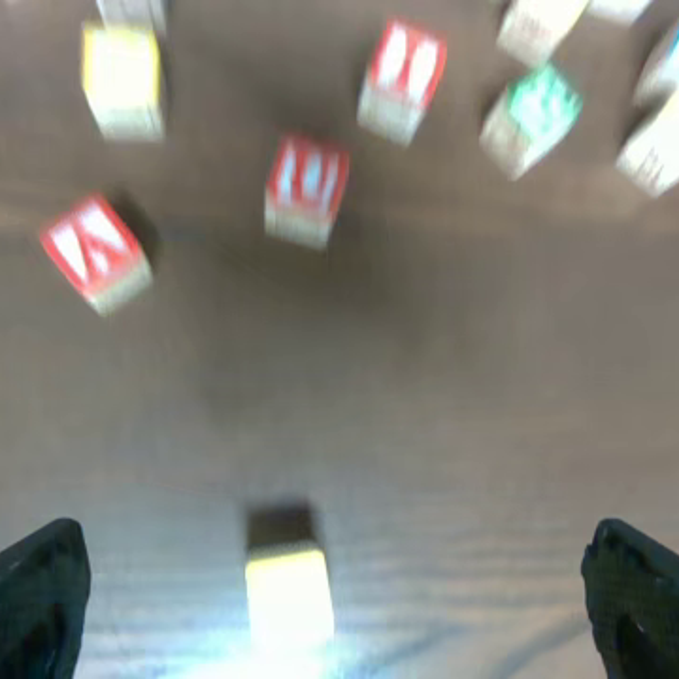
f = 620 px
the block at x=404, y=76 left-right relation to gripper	Right
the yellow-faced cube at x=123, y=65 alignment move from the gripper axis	Left 0.086 m; up 0.064 m
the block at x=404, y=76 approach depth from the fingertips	0.227 m
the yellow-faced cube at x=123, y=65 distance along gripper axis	0.209 m
